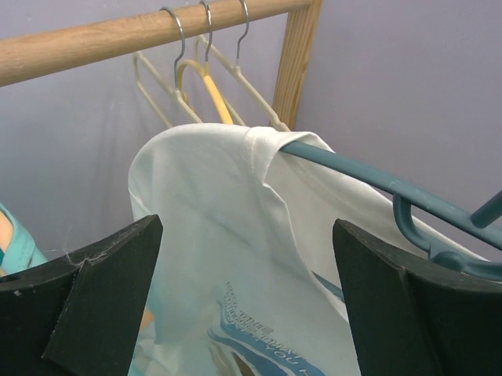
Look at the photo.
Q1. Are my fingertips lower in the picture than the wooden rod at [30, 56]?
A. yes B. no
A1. A.

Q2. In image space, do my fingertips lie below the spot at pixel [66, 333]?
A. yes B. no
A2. B.

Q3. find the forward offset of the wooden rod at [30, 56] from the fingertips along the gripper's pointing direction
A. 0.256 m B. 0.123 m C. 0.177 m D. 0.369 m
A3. B.

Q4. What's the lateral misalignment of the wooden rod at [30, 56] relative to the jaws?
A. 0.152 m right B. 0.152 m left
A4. B.

